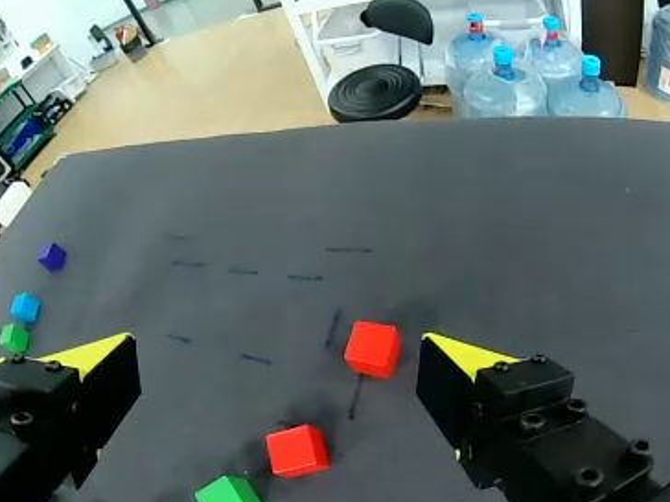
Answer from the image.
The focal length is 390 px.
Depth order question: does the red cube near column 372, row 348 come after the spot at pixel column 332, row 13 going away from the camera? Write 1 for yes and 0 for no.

0

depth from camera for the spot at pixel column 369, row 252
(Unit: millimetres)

344

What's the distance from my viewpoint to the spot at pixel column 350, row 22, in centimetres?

157.5

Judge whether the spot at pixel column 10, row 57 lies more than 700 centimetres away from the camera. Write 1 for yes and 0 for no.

0

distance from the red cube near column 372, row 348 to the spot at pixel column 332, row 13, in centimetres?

179.7

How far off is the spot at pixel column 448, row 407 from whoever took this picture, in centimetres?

8.8

